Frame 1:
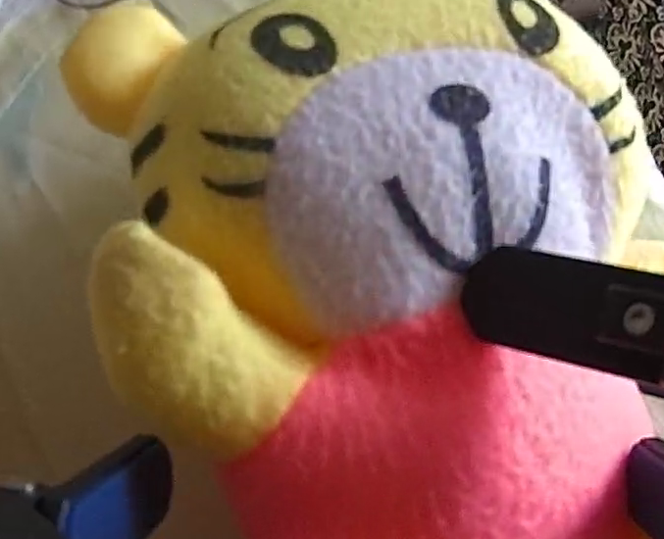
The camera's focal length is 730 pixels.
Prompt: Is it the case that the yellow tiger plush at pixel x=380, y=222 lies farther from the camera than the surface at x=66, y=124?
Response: No.

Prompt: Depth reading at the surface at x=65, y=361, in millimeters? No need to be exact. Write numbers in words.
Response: One hundred ninety-six millimetres.

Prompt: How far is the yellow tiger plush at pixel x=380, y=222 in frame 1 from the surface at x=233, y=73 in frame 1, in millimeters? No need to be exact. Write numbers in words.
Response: Forty-three millimetres.

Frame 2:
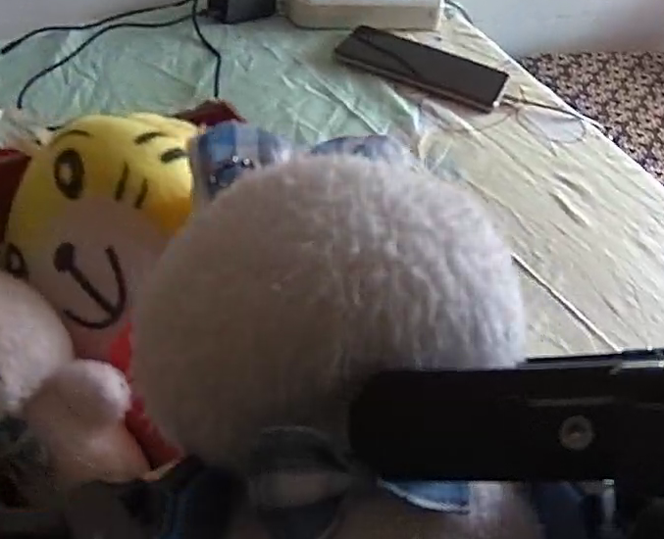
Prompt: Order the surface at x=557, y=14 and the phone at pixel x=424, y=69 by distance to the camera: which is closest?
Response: The phone at pixel x=424, y=69.

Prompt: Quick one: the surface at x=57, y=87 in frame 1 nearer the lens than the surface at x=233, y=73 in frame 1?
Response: No.

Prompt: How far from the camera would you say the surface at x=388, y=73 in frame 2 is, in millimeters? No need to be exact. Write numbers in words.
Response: Six hundred eighty-six millimetres.

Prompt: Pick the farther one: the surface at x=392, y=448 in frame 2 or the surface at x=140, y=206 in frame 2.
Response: The surface at x=140, y=206 in frame 2.

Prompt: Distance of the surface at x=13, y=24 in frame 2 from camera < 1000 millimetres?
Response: Yes.

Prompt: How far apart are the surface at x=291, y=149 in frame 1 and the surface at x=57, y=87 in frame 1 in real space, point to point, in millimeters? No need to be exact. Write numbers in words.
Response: One hundred thirty-one millimetres.

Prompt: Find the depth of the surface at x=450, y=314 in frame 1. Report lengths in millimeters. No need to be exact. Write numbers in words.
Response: One hundred thirty-one millimetres.

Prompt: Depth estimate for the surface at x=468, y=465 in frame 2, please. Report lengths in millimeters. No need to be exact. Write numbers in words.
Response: Ninety-six millimetres.

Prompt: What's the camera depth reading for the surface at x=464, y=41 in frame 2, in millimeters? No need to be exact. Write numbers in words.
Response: Seven hundred seventy-two millimetres.

